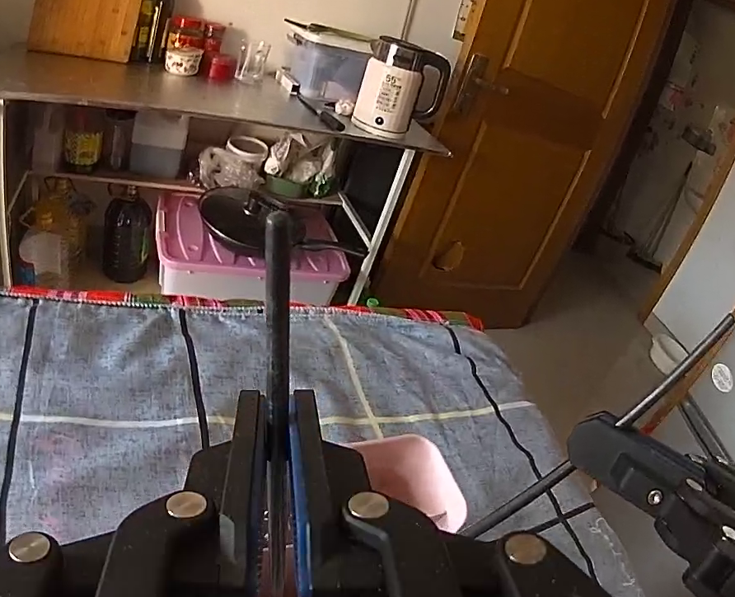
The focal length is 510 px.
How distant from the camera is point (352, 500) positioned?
8.2 cm

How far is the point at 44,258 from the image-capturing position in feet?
4.045

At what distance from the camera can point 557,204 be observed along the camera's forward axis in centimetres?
174.5

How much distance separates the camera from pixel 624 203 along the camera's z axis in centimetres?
321.3

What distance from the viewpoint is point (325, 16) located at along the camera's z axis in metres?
1.380

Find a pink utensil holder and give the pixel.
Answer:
(414,472)

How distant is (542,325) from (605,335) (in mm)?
469

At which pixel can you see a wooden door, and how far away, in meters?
(559, 44), 1.317 meters

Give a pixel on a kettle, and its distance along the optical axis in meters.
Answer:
[398,85], 1.140 meters

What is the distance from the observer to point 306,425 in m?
0.105

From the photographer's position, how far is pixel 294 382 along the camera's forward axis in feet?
1.619

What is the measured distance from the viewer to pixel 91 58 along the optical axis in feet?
3.672

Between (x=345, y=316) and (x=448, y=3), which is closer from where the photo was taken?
(x=345, y=316)

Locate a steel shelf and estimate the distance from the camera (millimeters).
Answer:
(204, 101), 1069 millimeters

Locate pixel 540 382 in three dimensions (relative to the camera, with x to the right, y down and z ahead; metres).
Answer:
(0.689, 0.328, 1.900)

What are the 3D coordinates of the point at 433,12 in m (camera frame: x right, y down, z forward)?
(0.255, -0.939, 1.494)

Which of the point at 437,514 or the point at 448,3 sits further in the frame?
the point at 448,3

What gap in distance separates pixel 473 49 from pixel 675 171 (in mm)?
2882

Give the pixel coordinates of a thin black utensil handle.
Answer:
[278, 307]

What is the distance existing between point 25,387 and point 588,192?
1.871 meters

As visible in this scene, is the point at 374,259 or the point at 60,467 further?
the point at 374,259

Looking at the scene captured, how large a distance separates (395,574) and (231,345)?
456 mm
